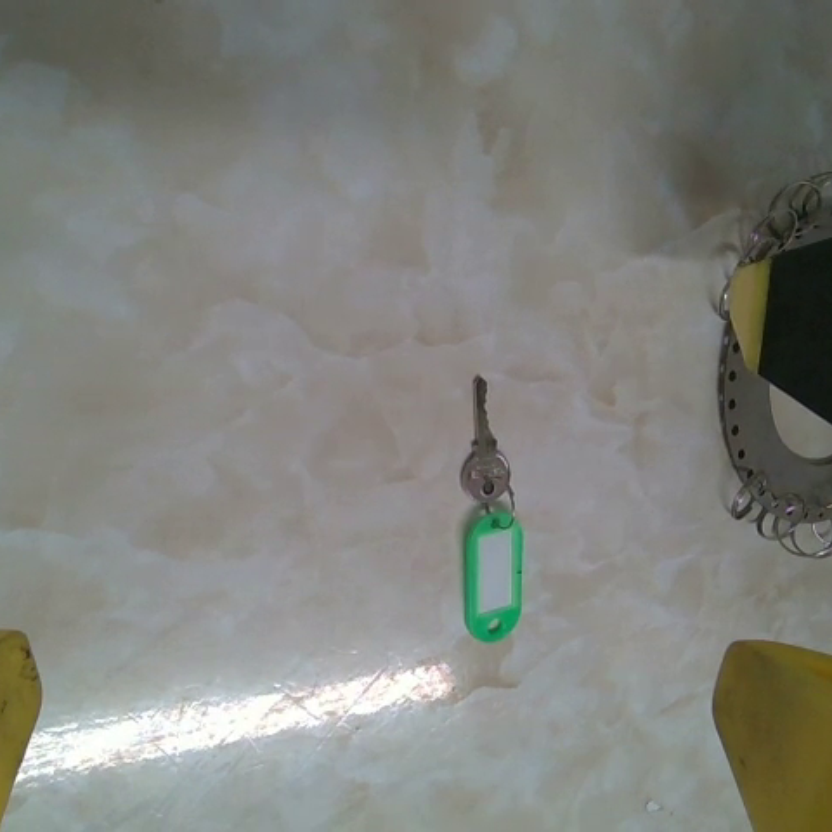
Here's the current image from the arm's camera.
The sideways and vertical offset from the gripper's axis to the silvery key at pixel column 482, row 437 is 1.4 inches right and 1.4 inches down.
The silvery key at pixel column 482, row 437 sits 5.7 inches from the gripper's fingertips.
